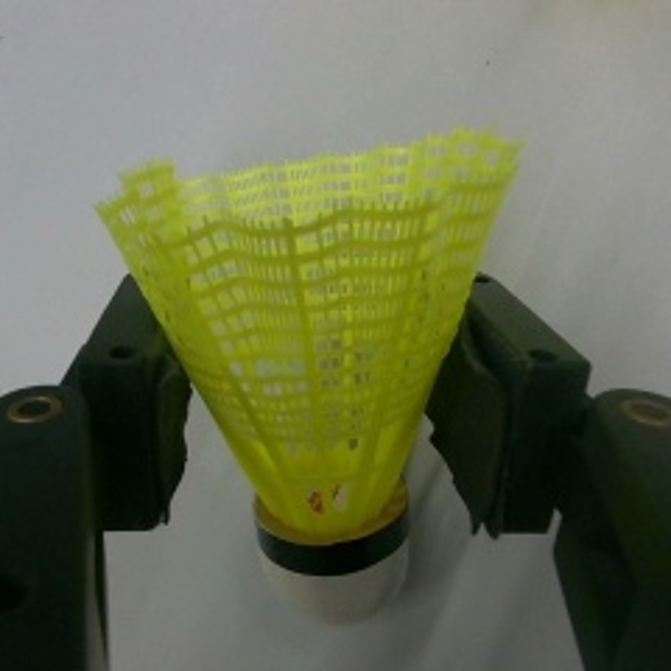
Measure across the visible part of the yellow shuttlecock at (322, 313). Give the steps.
Actual size ≈ 6.4 cm
Edge pixels: (306, 160), (348, 541)
Size in the image = sqrt((348 - 306)^2 + (541 - 160)^2) = 383 px
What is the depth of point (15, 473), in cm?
6.5
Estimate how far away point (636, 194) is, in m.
0.118
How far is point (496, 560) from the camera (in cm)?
11.1
